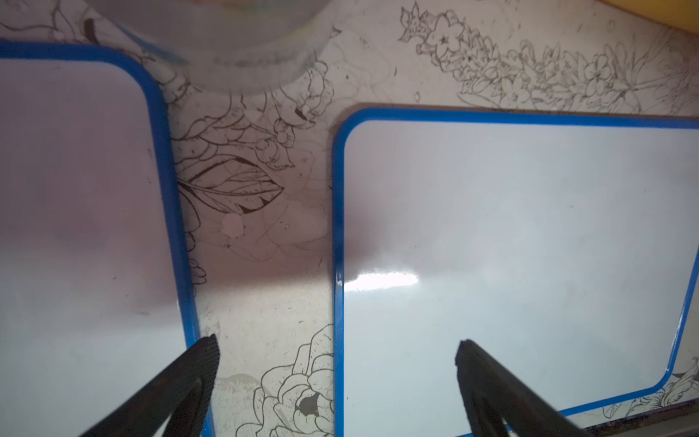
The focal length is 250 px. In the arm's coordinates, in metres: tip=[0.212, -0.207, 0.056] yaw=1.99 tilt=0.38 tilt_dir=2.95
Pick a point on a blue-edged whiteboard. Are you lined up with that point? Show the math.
Blue-edged whiteboard: pixel (515, 231)
Where the gripper would land: (319, 294)
Gap right in the image ≈ 0.130 m
Gap up in the image ≈ 0.029 m
Image right, in the arm's axes = (cos(yaw), sin(yaw)) = (cos(1.99), sin(1.99)) = (-0.407, 0.913)
Image up, in the arm's axes = (-sin(yaw), cos(yaw)) = (-0.913, -0.407)
Move = gap right × image right + gap up × image up = 0.130 × (-0.407, 0.913) + 0.029 × (-0.913, -0.407) = (-0.079, 0.107) m
New position = tip + move = (0.212, -0.207) + (-0.079, 0.107) = (0.133, -0.100) m
Length of the move = √((-0.079)² + 0.107²) = 0.133 m
Lined up (within 0.02 m)? 0.133 ≥ 0.02, so no
